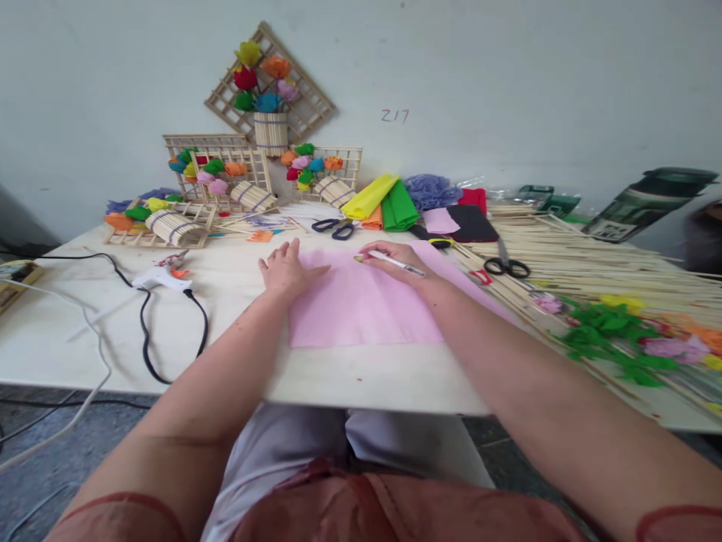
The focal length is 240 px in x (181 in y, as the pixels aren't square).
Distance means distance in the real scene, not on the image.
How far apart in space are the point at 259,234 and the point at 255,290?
0.707 ft

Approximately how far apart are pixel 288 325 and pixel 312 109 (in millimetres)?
641

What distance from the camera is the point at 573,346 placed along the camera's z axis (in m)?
0.348

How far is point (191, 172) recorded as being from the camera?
0.525 meters

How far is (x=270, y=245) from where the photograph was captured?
0.470 m

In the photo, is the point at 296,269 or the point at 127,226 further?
the point at 127,226

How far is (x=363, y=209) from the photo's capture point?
1.817ft

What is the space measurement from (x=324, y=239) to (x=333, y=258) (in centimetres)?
9.3

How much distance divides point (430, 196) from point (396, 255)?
14.31 inches

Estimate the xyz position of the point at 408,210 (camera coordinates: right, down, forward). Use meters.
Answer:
(0.101, -0.183, 0.571)

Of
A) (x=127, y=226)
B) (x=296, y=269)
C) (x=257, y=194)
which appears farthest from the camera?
(x=257, y=194)

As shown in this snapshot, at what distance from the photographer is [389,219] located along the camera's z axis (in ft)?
1.892

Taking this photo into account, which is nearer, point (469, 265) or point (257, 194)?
point (469, 265)

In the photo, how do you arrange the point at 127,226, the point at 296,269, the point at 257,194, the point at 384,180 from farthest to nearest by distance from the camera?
1. the point at 384,180
2. the point at 257,194
3. the point at 127,226
4. the point at 296,269

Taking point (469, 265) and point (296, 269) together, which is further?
point (469, 265)

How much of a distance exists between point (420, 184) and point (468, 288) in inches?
15.19

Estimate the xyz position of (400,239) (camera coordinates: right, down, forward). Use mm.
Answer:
(79, -90, 542)

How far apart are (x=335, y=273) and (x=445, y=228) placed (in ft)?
0.918

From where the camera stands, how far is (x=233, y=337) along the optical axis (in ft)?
0.739

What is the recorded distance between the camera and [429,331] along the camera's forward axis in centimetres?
34.1

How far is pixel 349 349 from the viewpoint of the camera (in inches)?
11.55

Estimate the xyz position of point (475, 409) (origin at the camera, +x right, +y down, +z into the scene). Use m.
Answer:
(0.110, 0.184, 0.271)

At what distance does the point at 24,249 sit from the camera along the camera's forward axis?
72.4cm
